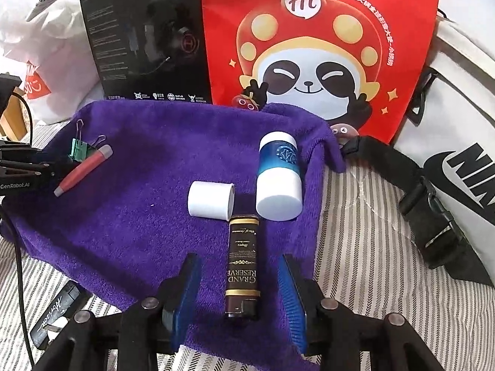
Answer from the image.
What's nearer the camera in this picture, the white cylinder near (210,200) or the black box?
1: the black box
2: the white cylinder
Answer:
2: the white cylinder
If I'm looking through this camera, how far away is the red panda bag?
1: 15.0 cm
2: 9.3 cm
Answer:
1: 15.0 cm
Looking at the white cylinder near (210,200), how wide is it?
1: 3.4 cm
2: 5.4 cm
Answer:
1: 3.4 cm
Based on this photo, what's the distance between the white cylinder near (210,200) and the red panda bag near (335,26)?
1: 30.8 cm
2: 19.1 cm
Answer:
2: 19.1 cm
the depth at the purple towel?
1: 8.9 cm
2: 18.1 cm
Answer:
2: 18.1 cm
